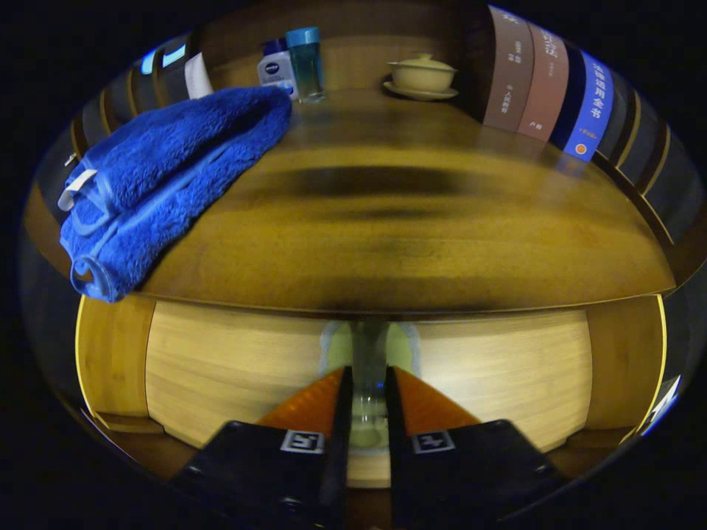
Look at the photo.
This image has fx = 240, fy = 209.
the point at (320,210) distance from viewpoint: 9.7 centimeters.
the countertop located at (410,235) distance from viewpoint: 8.7 centimeters.
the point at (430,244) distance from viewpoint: 8.4 centimeters.
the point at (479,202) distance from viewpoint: 9.5 centimeters.
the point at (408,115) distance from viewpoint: 16.2 centimeters.
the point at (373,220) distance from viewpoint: 9.2 centimeters.
